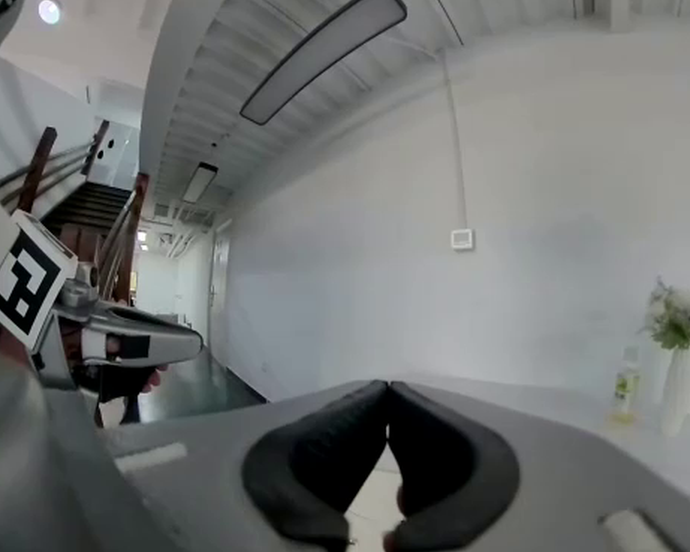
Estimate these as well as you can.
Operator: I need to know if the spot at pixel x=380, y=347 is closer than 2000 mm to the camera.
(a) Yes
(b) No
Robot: a
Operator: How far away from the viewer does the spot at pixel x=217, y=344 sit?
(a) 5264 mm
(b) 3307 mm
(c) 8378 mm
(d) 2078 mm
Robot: b
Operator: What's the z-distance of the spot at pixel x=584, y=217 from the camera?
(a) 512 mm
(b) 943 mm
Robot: a
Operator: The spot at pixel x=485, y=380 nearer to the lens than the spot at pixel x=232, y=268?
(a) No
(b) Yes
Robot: b
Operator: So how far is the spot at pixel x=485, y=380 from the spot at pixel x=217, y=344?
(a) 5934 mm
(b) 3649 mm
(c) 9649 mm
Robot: b
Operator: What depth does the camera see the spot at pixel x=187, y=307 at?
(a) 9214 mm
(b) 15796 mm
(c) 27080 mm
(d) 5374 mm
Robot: d
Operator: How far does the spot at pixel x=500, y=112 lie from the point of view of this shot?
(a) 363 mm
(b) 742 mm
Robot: b
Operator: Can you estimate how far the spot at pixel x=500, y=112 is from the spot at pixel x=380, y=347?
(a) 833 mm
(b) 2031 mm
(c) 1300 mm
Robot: c
